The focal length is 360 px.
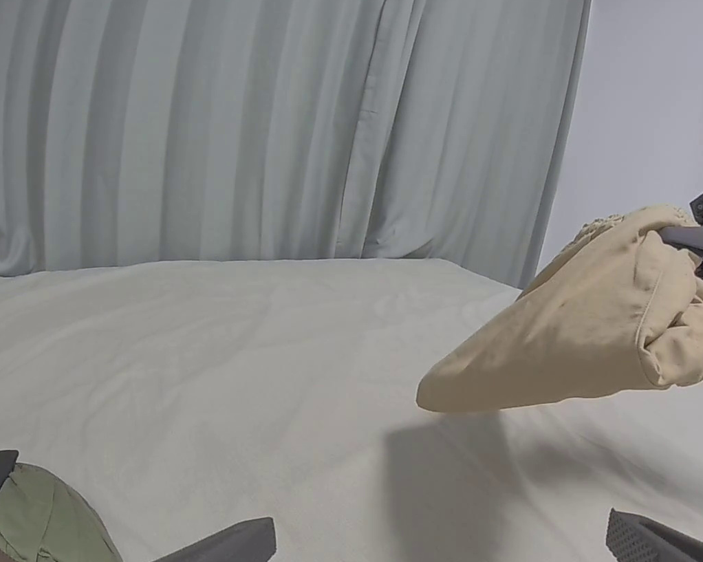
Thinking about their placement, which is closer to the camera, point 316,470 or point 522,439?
point 316,470

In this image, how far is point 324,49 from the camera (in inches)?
45.62

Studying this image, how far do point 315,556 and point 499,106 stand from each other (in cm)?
188.5

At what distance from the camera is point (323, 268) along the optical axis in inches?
47.39

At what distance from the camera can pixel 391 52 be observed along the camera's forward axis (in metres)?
1.226

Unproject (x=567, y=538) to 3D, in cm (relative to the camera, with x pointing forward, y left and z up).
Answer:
(23.6, -19.4, -23.9)

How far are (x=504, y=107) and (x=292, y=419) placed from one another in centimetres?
178.4

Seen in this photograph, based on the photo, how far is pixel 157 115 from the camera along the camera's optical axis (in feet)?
3.213

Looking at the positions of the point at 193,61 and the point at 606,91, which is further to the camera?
the point at 606,91

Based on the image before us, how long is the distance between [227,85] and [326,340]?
2.885 ft

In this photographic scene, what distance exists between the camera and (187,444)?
34.0 cm

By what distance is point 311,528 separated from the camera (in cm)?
25.6

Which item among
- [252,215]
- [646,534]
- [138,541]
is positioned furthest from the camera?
[252,215]

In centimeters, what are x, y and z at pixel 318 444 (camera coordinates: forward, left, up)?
(36.3, 4.0, -17.3)

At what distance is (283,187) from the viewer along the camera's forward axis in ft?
4.163

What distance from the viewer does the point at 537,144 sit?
1800 millimetres

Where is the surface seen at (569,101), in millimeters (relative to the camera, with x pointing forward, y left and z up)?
(1819, -1236, 1147)

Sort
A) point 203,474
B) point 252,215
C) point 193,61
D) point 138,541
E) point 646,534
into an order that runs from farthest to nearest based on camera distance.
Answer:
1. point 252,215
2. point 193,61
3. point 203,474
4. point 138,541
5. point 646,534

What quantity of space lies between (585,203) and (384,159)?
1330 mm

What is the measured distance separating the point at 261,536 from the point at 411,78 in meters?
1.566

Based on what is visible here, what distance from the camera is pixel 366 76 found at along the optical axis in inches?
49.55

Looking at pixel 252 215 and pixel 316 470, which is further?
pixel 252 215

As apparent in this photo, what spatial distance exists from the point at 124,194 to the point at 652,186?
247.9 cm
